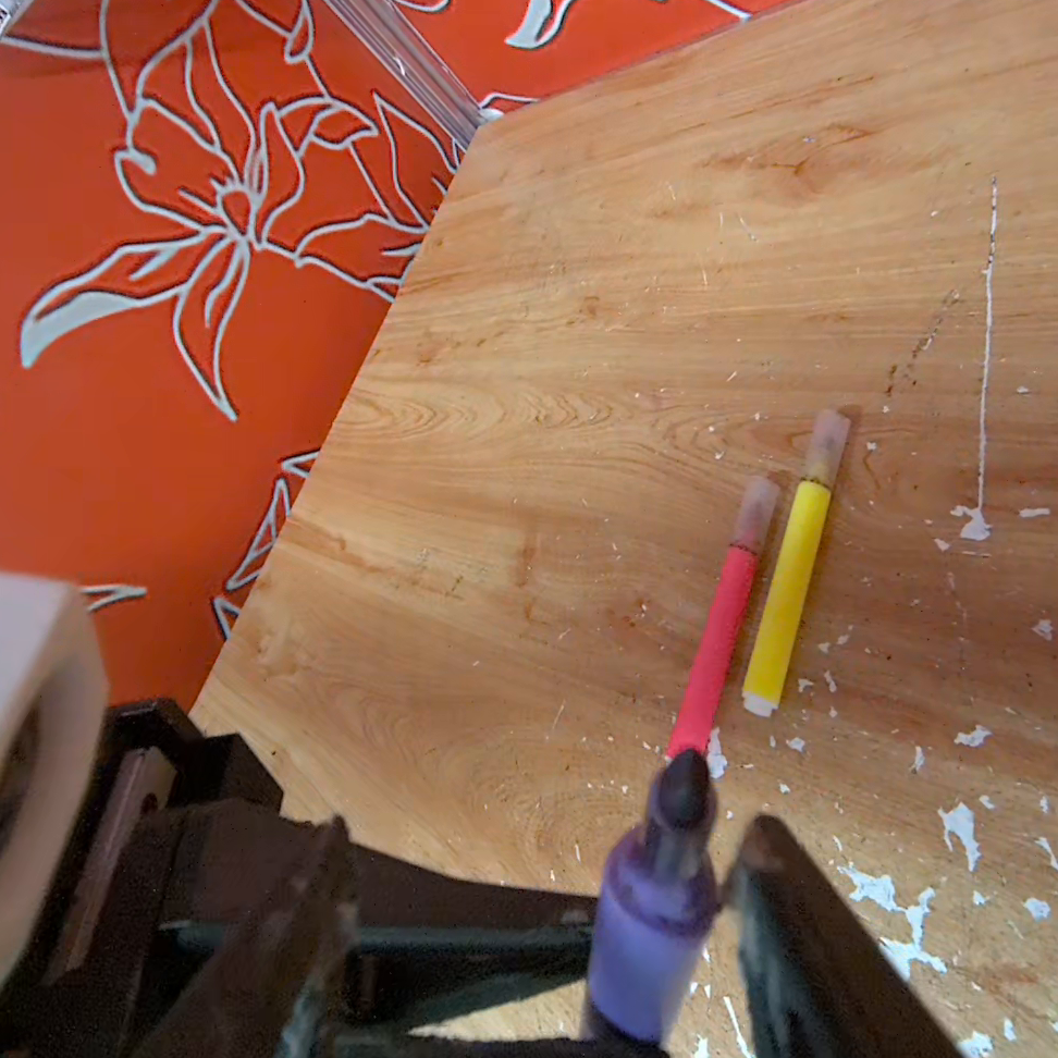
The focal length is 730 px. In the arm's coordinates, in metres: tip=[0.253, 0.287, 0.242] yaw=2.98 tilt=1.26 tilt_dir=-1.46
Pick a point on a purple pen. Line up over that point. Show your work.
Purple pen: at (650, 934)
Where the gripper would land: (603, 873)
Gap right in the image ≈ 0.005 m
Gap up in the image ≈ -0.006 m
Image right, in the arm's axes = (cos(yaw), sin(yaw)) = (cos(2.98), sin(2.98)) = (-0.987, 0.161)
Image up, in the arm's axes = (-sin(yaw), cos(yaw)) = (-0.161, -0.987)
Move = gap right · image right + gap up · image up = 0.005 · (-0.987, 0.161) + (-0.006) · (-0.161, -0.987) = (-0.004, 0.007) m
Target = tip + move = (0.253, 0.287) + (-0.004, 0.007) = (0.249, 0.294) m
Length of the move = √((-0.004)² + 0.007²) = 0.008 m
Lined up before the move (within 0.02 m)? 0.008 < 0.02, so yes
